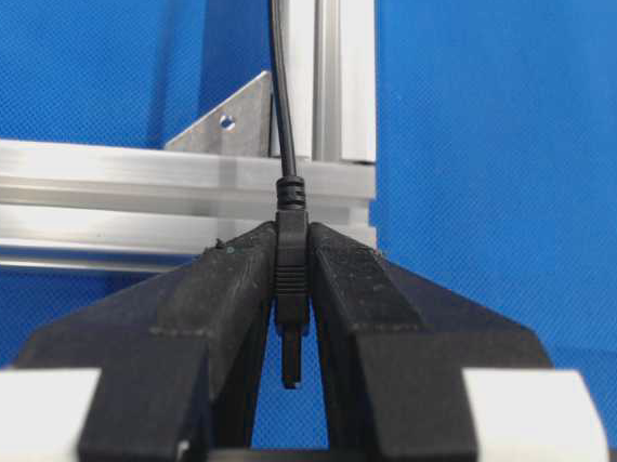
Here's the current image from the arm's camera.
Q1. does the point at (406,395) exceed 3 cm in distance from the camera
Format: JSON
A1. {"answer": true}

Q2. Camera-wise, the point at (514,438) or the point at (437,102), which is closer? Format: JSON
A2. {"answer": "point at (514,438)"}

Q3. What's the range from the camera to the point at (355,194) in centimetres? Format: JSON
A3. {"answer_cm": 20}

Q4. What's the distance from my viewpoint to the point at (182,340) in centimetres? Format: JSON
A4. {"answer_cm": 7}

Q5. Give the depth of the point at (180,64) relative to the camera. I need it in centimetres. Format: JSON
A5. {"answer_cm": 22}

Q6. Let me know whether the point at (121,63) is farther from the camera than 10 cm. Format: JSON
A6. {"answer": true}

Q7. I want to know how far the point at (406,395) is from the point at (514,438). I need it in centimetres. Format: JSON
A7. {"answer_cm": 1}

